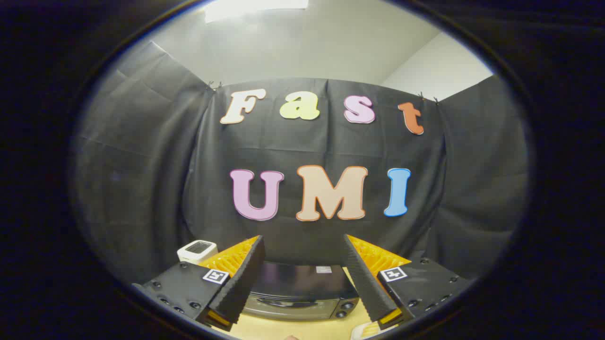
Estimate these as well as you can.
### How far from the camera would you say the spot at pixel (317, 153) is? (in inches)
31.3 in

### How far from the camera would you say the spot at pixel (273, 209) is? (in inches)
30.4 in

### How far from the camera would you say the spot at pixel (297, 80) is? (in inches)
34.8 in

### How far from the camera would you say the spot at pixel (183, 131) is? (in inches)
29.1 in

